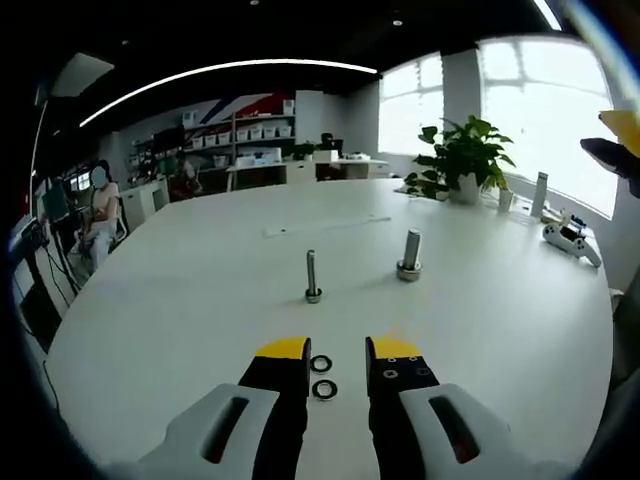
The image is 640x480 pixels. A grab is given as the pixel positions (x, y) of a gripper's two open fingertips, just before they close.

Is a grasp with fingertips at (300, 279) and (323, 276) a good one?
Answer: Yes

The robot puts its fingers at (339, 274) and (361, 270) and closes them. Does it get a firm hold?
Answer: No

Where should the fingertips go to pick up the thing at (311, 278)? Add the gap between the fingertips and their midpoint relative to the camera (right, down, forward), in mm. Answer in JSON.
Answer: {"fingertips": [[295, 283], [328, 272]], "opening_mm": 38, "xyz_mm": [-21, 36, 214]}

